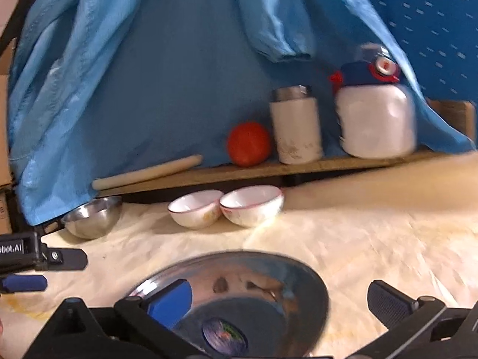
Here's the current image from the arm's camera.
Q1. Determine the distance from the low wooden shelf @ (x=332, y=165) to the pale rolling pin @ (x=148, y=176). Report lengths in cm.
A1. The low wooden shelf @ (x=332, y=165) and the pale rolling pin @ (x=148, y=176) are 31.6 cm apart.

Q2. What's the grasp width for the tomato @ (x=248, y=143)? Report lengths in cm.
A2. For the tomato @ (x=248, y=143), the width is 7.0 cm.

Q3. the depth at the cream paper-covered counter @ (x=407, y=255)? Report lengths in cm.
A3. Looking through the camera, the cream paper-covered counter @ (x=407, y=255) is about 23.5 cm away.

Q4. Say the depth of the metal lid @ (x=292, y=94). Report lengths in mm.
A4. From the lens, the metal lid @ (x=292, y=94) is about 344 mm away.

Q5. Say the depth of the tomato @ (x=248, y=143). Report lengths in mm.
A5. From where the picture was taken, the tomato @ (x=248, y=143) is about 392 mm away.

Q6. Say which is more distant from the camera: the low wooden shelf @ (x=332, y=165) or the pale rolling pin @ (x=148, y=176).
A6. Of the pair the low wooden shelf @ (x=332, y=165) and the pale rolling pin @ (x=148, y=176), the one farther out is the pale rolling pin.

